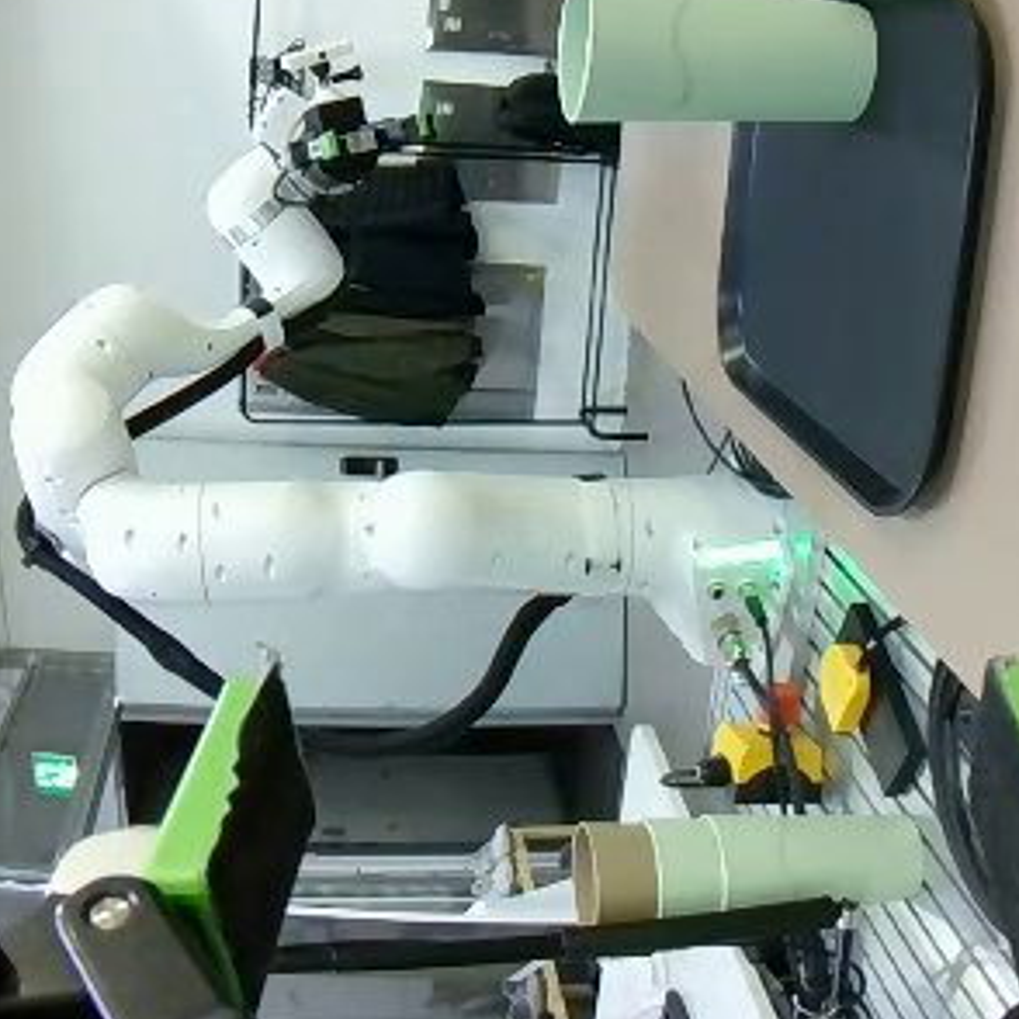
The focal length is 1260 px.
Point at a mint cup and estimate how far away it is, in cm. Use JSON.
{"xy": [663, 46], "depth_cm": 60.5}
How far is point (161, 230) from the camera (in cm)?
395.4
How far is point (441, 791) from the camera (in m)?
4.56
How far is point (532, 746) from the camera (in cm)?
473.8
